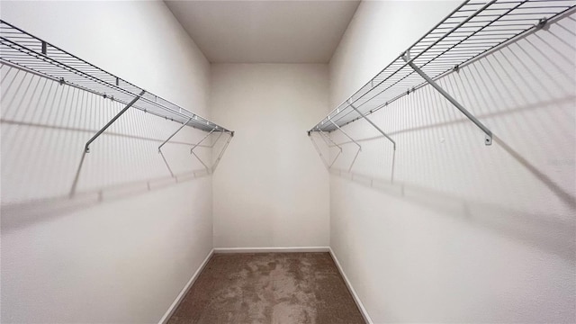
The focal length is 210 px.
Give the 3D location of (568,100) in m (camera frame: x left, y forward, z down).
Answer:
(-0.69, 0.53, -0.15)

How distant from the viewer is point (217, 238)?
3090mm

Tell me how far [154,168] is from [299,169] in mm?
1874

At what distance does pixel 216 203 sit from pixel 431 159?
2.75m

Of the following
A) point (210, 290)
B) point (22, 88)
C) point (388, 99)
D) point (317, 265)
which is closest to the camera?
point (22, 88)

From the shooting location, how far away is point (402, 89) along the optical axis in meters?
1.20

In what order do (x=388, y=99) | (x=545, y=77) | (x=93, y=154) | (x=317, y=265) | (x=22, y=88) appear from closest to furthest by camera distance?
(x=545, y=77), (x=22, y=88), (x=93, y=154), (x=388, y=99), (x=317, y=265)

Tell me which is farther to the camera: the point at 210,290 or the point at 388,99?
the point at 210,290

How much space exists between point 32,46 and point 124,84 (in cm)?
37

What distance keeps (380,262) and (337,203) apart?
3.91ft

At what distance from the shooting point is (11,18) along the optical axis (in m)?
0.78

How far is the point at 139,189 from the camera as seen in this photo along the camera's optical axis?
147 centimetres

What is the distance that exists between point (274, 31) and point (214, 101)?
1.29 meters

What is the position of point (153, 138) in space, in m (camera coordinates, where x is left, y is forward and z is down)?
(1.04, 1.66, -0.18)

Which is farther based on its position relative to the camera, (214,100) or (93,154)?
(214,100)

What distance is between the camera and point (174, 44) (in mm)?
2012

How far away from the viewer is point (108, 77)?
3.64 feet

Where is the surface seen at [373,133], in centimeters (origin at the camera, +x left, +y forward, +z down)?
(-65, 163, -22)

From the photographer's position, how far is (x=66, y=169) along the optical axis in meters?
0.97

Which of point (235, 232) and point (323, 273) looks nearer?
point (323, 273)

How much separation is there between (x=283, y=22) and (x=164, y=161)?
5.70ft

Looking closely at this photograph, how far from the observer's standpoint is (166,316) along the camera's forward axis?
179 centimetres

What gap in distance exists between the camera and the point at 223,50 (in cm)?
270
